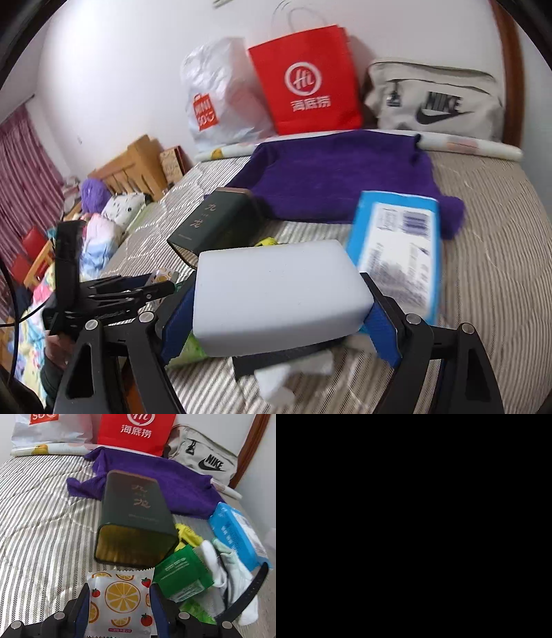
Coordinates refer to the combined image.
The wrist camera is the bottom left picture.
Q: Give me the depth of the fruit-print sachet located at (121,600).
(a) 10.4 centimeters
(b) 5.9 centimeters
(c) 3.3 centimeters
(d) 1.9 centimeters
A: a
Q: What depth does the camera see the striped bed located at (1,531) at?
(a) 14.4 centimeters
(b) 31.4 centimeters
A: a
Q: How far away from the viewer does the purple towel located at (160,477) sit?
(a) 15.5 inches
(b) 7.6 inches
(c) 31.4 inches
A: a
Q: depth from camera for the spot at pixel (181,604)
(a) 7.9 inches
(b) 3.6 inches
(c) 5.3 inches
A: c
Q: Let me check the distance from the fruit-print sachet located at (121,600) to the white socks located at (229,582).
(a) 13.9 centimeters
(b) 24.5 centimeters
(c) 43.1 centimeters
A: a
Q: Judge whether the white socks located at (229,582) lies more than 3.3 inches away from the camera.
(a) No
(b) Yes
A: b
